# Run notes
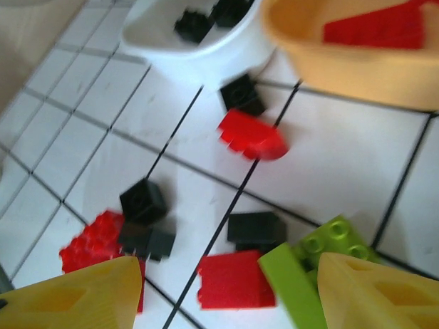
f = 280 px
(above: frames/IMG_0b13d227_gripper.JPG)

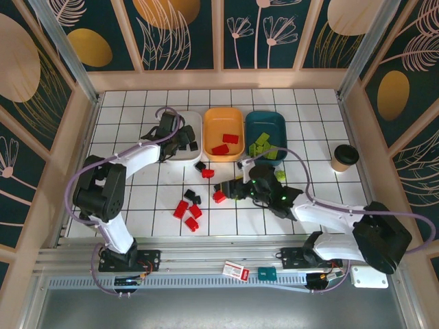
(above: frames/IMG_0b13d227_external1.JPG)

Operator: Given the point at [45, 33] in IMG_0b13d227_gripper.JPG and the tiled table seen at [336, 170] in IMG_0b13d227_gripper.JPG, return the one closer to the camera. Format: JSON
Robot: {"value": "tiled table seen at [336, 170] in IMG_0b13d227_gripper.JPG"}
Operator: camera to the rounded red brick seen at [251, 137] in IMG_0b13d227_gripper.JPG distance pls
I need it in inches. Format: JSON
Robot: {"value_in": 7.9}
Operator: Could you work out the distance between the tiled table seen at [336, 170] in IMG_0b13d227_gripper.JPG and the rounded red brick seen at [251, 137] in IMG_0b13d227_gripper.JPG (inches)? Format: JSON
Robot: {"value_in": 2.5}
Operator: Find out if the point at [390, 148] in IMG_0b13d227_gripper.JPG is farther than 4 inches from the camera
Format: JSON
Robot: {"value": true}
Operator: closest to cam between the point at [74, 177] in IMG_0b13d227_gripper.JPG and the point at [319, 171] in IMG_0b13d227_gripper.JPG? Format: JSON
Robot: {"value": "point at [319, 171] in IMG_0b13d227_gripper.JPG"}
